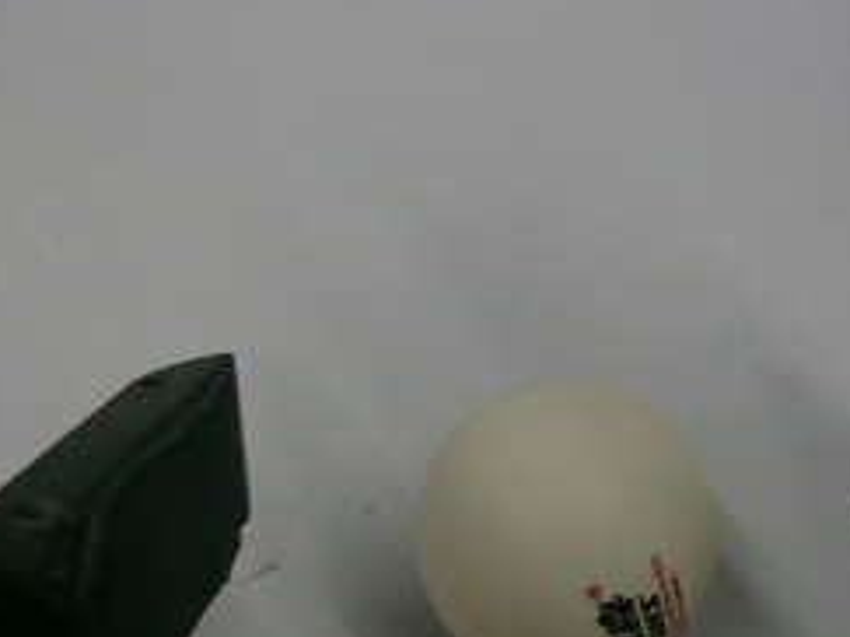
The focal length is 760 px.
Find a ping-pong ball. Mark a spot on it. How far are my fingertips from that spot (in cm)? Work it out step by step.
Where the fingertips would meet: pixel (555, 389), depth ≈ 11.2 cm
Ping-pong ball: pixel (564, 498), depth ≈ 8.8 cm
Ahead = object depth - fingertip depth = 8.8 - 11.2 = -2.4 cm
Right of the fingertips ≈ -0.1 cm
Down from the fingertips ≈ 1.1 cm
Total distance = √(ahead² + right² + down²) = √((-2.4)² + (-0.1)² + 1.1²) = 2.6 cm
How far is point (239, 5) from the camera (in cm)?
17.5
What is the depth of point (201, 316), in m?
0.137
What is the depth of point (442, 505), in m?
0.096
